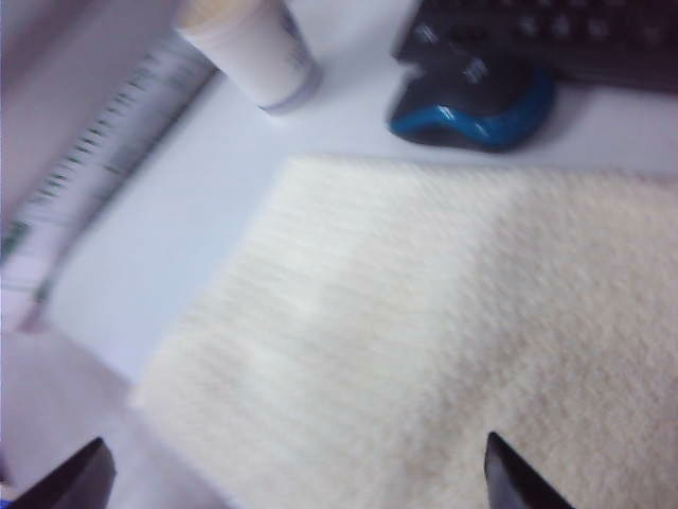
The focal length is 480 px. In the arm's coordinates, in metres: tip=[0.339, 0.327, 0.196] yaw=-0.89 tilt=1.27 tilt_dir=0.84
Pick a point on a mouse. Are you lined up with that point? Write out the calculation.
Mouse: pixel (477, 102)
Going straight down, the gripper lands: below the image
Error right in the image ≈ 0.043 m
Error up in the image ≈ 0.189 m
Image right, in the arm's axes = (cos(yaw), sin(yaw)) = (cos(-0.89), sin(-0.89)) = (0.629, -0.777)
Image up, in the arm's axes = (-sin(yaw), cos(yaw)) = (0.777, 0.629)
Move = error right × image right + error up × image up = 0.043 × (0.629, -0.777) + 0.189 × (0.777, 0.629) = (0.174, 0.085) m
Goal = tip + move = (0.339, 0.327) + (0.174, 0.085) = (0.513, 0.412) m
Distance to move = √(0.174² + 0.085²) = 0.194 m
Lined up (within 0.02 m)? 0.194 ≥ 0.02, so no
